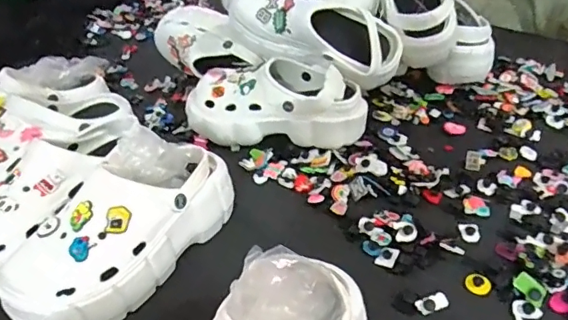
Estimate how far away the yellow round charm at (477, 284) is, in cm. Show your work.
Endpoints: (464, 284), (491, 284)
Real size ≈ 2.8 cm
Size in the image = 491 − 464 = 27 px
Focal length ≈ 500 px
Depth = focal length × real size / size in the image = 500 × 2.8 / 27 = 51.9 cm
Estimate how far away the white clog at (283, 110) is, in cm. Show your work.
Endpoints: (184, 104), (368, 106)
Real size ≈ 26.3 cm
Size in the image = √((368 − 184)² + (106 − 104)²) = 184 px
Depth = focal length × real size / size in the image = 500 × 26.3 / 184 = 71.5 cm
